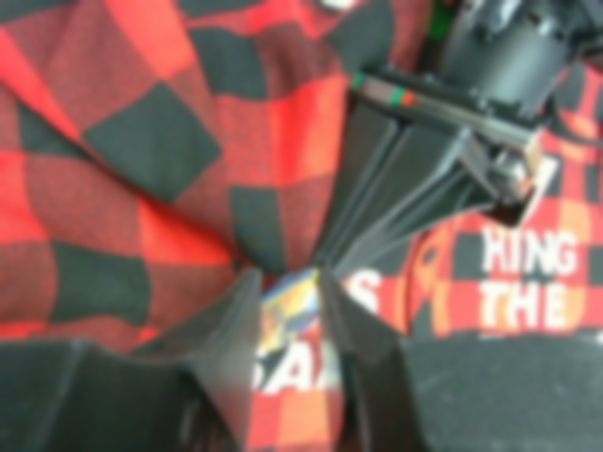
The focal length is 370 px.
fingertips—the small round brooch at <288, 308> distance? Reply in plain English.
roughly 0.6 in
